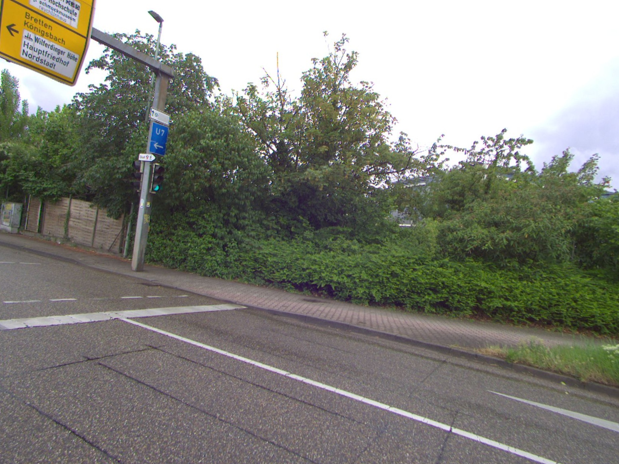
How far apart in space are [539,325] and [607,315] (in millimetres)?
1739

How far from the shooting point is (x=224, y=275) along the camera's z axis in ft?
41.7

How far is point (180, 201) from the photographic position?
13.0m

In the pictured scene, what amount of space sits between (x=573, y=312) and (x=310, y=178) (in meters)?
8.43

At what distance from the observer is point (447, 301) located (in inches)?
468

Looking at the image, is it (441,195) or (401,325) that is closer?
(401,325)

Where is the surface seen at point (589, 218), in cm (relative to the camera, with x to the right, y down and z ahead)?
(851, -38, 1209)

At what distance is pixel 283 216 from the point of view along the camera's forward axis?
14.1 metres

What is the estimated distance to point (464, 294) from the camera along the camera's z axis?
37.9 feet

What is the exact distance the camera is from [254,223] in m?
13.5

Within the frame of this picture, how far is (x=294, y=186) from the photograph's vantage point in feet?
47.9

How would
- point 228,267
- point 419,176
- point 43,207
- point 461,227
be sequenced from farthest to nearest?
point 43,207 → point 419,176 → point 228,267 → point 461,227

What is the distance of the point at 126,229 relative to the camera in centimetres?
1770

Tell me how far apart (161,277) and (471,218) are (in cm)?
946

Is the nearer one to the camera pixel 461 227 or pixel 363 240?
pixel 461 227

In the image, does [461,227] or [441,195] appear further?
[441,195]

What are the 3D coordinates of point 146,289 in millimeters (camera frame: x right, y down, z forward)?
(-3970, 1357, 9595)

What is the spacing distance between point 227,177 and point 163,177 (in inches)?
80.2

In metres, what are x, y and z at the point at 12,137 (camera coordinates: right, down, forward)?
(-16.24, -4.98, 21.73)

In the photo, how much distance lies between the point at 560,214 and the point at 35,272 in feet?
47.1

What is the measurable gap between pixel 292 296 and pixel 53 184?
46.3ft

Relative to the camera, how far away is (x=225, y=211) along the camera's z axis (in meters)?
12.9

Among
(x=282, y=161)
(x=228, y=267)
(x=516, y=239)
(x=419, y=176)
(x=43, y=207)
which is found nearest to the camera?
(x=516, y=239)
